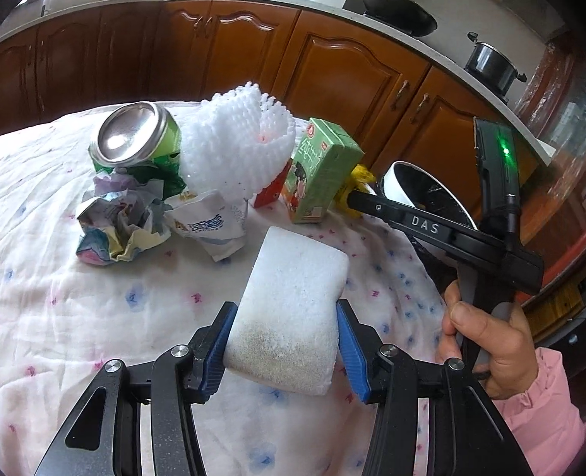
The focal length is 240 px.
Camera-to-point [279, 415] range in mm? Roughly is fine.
110 mm

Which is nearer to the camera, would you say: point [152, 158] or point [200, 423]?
point [200, 423]

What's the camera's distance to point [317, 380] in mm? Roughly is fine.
88 mm

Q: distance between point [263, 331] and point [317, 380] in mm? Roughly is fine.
32 mm

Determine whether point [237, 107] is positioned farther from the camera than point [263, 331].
yep

